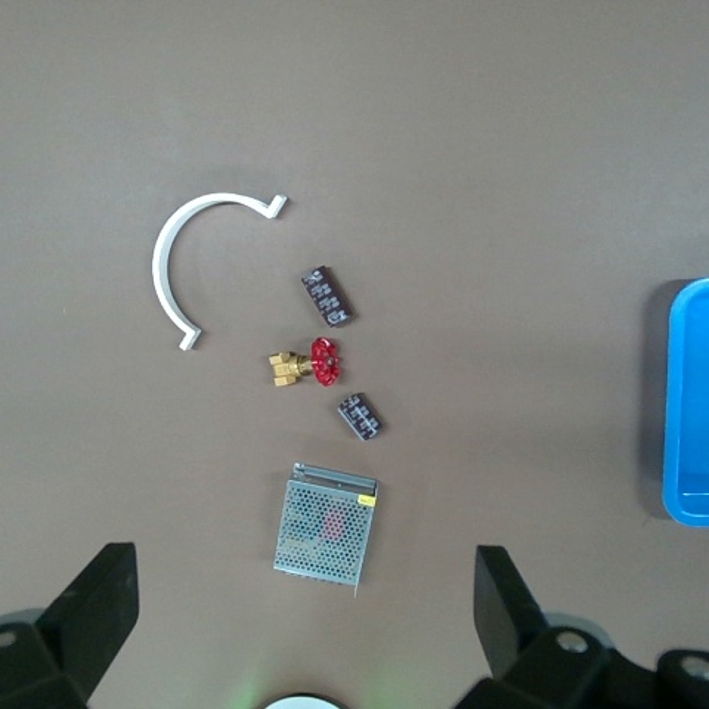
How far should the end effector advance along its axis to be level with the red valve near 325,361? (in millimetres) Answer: approximately 441mm
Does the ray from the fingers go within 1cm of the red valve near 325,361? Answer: no
